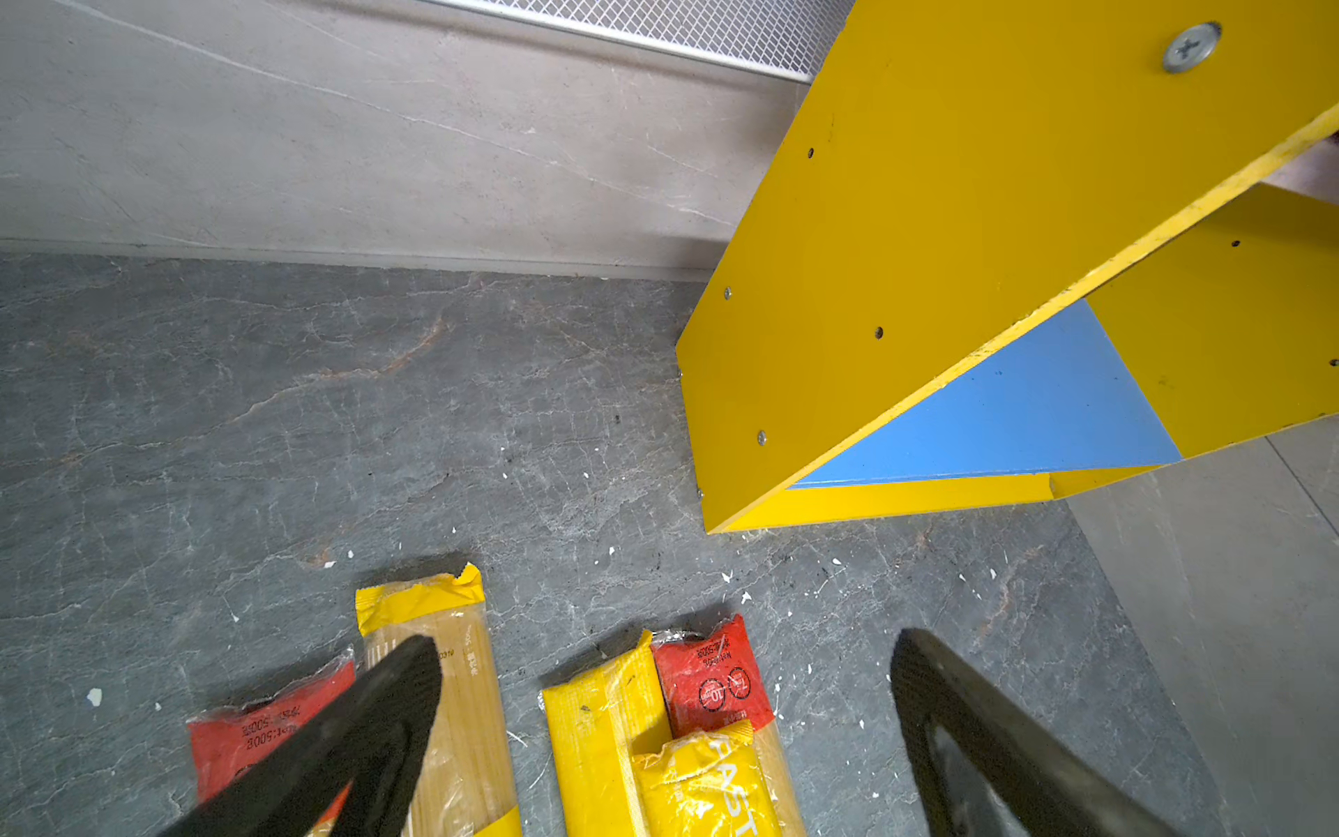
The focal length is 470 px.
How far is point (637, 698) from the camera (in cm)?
35.1
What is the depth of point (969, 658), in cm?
48.0
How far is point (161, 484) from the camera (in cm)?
34.5
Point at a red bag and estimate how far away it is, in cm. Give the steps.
Pixel: (713, 687)
Opposite edges: (665, 697), (758, 669)
Size in the image = √((758 - 665)² + (697 - 669)²) = 97 px
True size ≈ 7.9 cm
Depth = focal length · true size / size in the image = 470 · 7.9 / 97 = 38.3 cm
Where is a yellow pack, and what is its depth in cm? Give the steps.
Pixel: (699, 782)
Opposite edges: (644, 808), (763, 777)
Size in the image = √((763 - 644)² + (808 - 777)²) = 123 px
True size ≈ 8.6 cm
Depth = focal length · true size / size in the image = 470 · 8.6 / 123 = 32.9 cm
